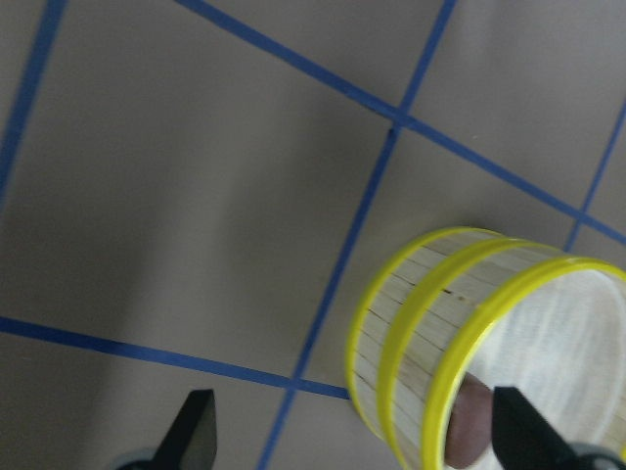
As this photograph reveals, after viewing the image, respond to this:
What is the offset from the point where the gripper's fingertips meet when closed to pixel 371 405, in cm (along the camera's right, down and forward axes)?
(3.1, 7.9, 20.1)

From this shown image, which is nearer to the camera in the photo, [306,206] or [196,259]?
[196,259]

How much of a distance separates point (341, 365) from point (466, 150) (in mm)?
218

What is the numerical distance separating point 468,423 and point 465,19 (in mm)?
313

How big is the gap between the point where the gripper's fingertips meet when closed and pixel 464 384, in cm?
16.7

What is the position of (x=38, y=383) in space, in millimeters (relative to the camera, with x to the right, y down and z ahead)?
(-190, 102, 307)

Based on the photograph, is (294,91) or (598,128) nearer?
(294,91)

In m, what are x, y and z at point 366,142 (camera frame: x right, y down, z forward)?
(0.039, -0.074, 0.363)

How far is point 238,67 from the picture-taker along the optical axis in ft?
1.032

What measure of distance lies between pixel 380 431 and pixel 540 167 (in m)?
0.286

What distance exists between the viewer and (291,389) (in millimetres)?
381

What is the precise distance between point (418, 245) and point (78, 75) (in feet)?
0.910

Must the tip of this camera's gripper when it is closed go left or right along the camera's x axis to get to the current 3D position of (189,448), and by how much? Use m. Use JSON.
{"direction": "left", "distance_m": 0.045}

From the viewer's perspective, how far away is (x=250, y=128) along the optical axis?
327 mm

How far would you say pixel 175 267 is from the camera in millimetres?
326

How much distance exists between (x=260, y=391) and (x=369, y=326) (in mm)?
104

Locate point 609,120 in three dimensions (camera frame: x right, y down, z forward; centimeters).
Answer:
(29.9, -11.6, 46.0)

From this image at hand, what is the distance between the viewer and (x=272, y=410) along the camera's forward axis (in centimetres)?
37.9

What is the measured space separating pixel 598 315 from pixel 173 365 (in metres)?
0.342

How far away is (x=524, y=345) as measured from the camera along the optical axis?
35.1 cm

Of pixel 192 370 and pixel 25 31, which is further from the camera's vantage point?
pixel 192 370

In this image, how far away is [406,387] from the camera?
1.030ft

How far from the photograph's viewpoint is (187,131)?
1.019ft

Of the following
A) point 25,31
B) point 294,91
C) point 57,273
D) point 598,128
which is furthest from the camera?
point 598,128

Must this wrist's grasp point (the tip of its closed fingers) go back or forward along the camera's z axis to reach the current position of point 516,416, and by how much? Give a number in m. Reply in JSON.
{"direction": "back", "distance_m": 0.033}

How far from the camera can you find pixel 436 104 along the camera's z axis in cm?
38.0

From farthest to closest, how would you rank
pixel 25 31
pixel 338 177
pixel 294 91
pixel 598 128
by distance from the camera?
pixel 598 128 > pixel 338 177 > pixel 294 91 > pixel 25 31
